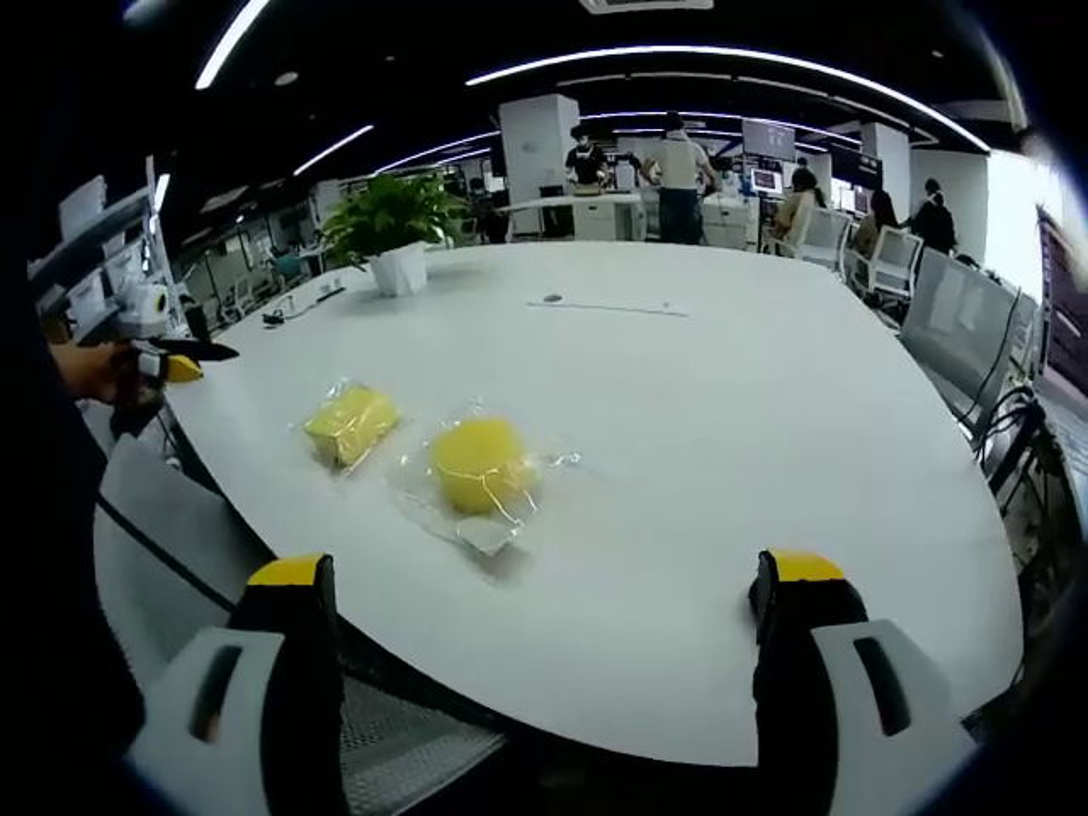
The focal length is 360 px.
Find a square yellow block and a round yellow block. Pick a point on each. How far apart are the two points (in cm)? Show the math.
Square yellow block: at (352, 420), depth ≈ 33.8 cm
Round yellow block: at (481, 463), depth ≈ 26.8 cm
Gap in the image plane ≈ 15.7 cm
Depth gap = 33.8 - 26.8 = 7.0 cm
Straight-line distance = √(gap in the image plane² + depth gap²) = √(15.7² + 7.0²) = 17.2 cm
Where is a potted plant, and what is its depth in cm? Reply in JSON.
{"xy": [383, 225], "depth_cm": 68.4}
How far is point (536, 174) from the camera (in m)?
4.810
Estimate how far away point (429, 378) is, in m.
0.468
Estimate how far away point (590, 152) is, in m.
3.383
